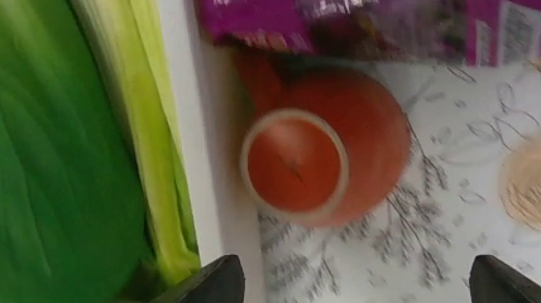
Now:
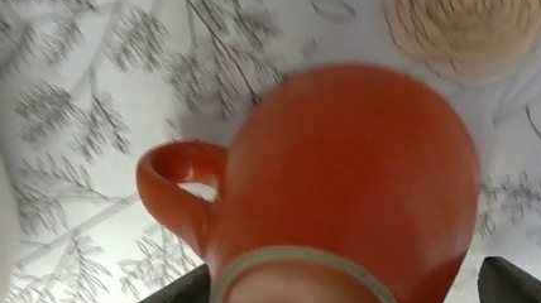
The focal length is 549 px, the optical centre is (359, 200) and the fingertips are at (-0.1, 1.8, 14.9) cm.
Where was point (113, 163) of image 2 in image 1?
[327, 301]
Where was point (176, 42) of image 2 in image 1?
[378, 223]
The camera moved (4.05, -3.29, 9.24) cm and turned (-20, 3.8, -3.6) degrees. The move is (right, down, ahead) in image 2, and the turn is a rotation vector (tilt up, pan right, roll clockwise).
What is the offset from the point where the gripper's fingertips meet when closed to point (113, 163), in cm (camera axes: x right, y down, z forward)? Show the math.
Match in image 1: (327, 301)
Lens distortion: small
With the camera's turn undone = (327, 301) rotated by (20, -3.8, 3.6) degrees = (290, 104)
Disparity in x = 290 - 113 = 177 px
Pixels from centre = 290 - 359 = -69 px
Depth = (focal length * move right - pixels from centre * move ahead) / disparity = (549 * 4.05 - (-69) * 9.24) / 177 = (2223.45 - (-637.56)) / 177 = 2861.01 / 177 = 16.2 cm
Right of the camera = (x - centre x) * depth / focal length = (113 - 359) * 16.2 / 549 = -7.3 cm
Down from the camera = (y - centre y) * depth / focal length = (163 - 200) * 16.2 / 549 = -1.1 cm
From the fingertips = (right, down, depth) - fingertips = (-7.3, -1.1, 16.2) - (-0.1, 1.8, 14.9) = (-7.2, -2.9, 1.3) cm
If I closed now, would that point be between the fingertips? no
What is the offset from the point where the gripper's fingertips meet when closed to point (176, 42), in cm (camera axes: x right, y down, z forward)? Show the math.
Match in image 1: (378, 223)
Lens distortion: small
With the camera's turn undone = (378, 223) rotated by (20, -3.8, 3.6) degrees = (346, 26)
Disparity in x = 346 - 176 = 170 px
Pixels from centre = 346 - 359 = -13 px
Depth = (focal length * move right - pixels from centre * move ahead) / disparity = (549 * 4.05 - (-13) * 9.24) / 170 = (2223.45 - (-120.12)) / 170 = 2343.57 / 170 = 13.8 cm
Right of the camera = (x - centre x) * depth / focal length = (176 - 359) * 13.8 / 549 = -4.6 cm
Down from the camera = (y - centre y) * depth / focal length = (42 - 200) * 13.8 / 549 = -4.0 cm
From the fingertips = (right, down, depth) - fingertips = (-4.6, -4.0, 13.8) - (-0.1, 1.8, 14.9) = (-4.5, -5.8, -1.1) cm
If I closed now, would that point be between the fingertips? no
